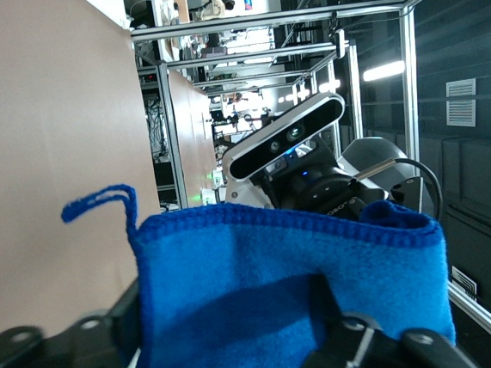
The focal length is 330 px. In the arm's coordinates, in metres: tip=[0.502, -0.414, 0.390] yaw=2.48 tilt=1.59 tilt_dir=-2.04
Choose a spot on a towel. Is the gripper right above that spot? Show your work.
Towel: at (226, 271)
Spot straight below the gripper: left of the picture
Error right in the picture ≈ -0.018 m (measured parallel to the ground, though from here the point appears right of the landing spot)
Error up in the picture ≈ -0.024 m
Picture right, in the arm's axes = (cos(yaw), sin(yaw)) = (cos(2.48), sin(2.48)) = (-0.789, 0.614)
Picture up, in the arm's axes = (-sin(yaw), cos(yaw)) = (-0.614, -0.789)
Move = error right × picture right + error up × picture up = -0.018 × (-0.789, 0.614) + (-0.024) × (-0.614, -0.789) = (0.029, 0.008) m
New position = tip + move = (0.502, -0.414) + (0.029, 0.008) = (0.531, -0.406) m
Distance to move = √(0.029² + 0.008²) = 0.030 m
Lined up (within 0.02 m)? 0.030 ≥ 0.02, so no
